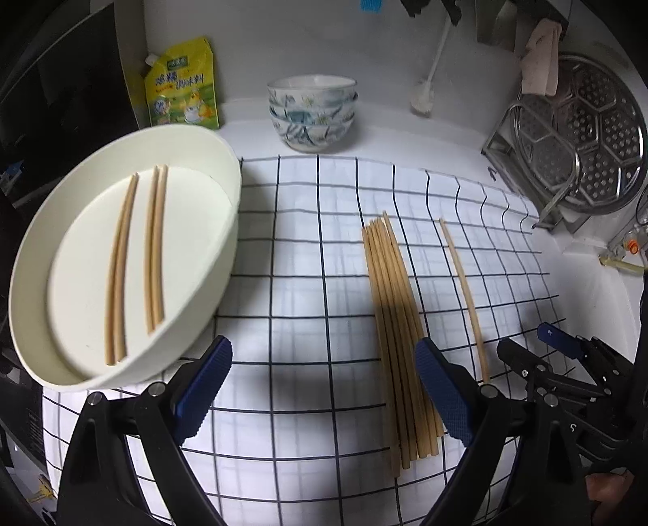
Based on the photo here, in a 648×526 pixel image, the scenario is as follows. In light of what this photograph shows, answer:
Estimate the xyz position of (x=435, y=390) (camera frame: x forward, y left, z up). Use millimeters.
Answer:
(86, -46, -49)

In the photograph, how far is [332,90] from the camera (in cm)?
22.6

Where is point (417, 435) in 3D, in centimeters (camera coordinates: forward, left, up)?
(15.9, -7.6, -13.3)

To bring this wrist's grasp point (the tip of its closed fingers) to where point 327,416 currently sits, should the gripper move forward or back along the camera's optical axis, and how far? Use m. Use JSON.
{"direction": "forward", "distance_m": 0.036}

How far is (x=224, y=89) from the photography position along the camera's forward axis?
307mm

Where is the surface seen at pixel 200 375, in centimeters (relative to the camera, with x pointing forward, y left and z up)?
(7.9, 4.6, -3.9)

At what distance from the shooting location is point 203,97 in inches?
11.43

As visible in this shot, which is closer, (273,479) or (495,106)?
(273,479)

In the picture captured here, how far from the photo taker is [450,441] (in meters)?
0.159

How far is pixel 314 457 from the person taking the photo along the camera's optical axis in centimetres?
14.8

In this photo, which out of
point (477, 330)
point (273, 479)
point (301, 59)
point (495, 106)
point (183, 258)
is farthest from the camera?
point (495, 106)

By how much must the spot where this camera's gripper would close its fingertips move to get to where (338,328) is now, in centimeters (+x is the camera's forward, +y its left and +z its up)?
(7.3, -1.3, -1.3)

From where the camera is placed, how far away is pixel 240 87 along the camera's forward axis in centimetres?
31.0

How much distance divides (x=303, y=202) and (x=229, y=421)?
22.6cm

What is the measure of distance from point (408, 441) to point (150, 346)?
0.640 feet

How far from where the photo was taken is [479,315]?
22.5 cm

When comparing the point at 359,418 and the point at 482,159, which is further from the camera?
the point at 482,159

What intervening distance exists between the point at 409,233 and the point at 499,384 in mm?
195

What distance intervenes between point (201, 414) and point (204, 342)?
12.0 cm

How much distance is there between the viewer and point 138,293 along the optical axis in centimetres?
17.0

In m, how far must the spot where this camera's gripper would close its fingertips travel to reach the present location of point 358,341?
0.079

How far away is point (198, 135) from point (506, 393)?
41.9 cm

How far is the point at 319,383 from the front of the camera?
18.0 cm

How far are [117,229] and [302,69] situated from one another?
349 mm

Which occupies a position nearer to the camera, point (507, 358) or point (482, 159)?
point (507, 358)

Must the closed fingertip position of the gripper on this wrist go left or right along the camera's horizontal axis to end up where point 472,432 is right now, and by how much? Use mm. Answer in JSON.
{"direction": "right", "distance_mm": 47}

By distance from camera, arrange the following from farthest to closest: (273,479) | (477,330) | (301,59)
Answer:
(301,59)
(477,330)
(273,479)
